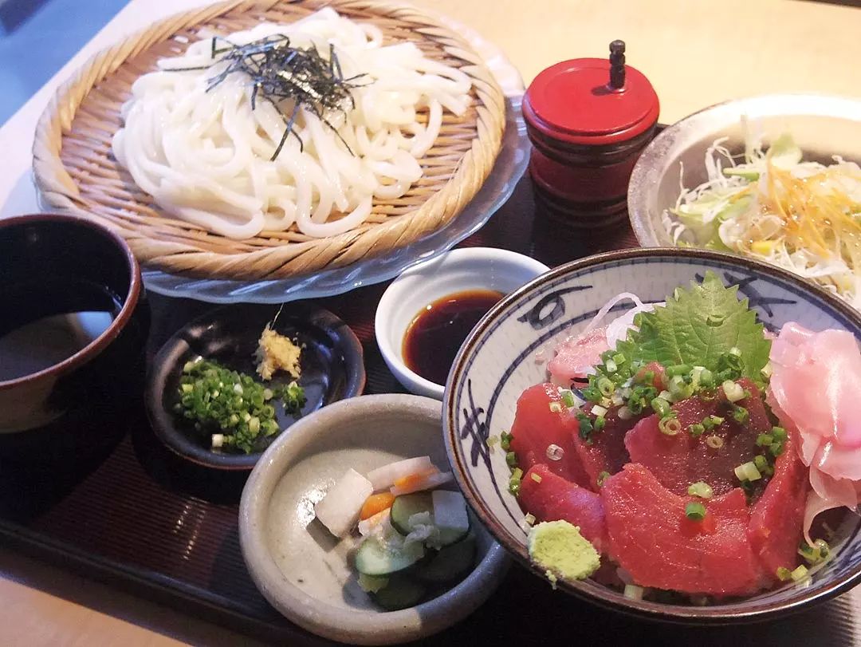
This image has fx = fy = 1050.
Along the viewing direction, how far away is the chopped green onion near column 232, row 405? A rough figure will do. The chopped green onion near column 232, row 405 sits about 0.40 m away.
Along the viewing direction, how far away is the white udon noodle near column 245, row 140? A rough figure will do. The white udon noodle near column 245, row 140 sits about 0.48 m away.
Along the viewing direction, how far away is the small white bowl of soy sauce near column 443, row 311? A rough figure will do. The small white bowl of soy sauce near column 443, row 311 sits about 0.45 m away.
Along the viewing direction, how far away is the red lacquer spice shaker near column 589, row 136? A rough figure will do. The red lacquer spice shaker near column 589, row 136 sits about 0.43 m away.
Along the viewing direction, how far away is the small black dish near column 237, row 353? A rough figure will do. The small black dish near column 237, row 353 sits about 0.44 m away.
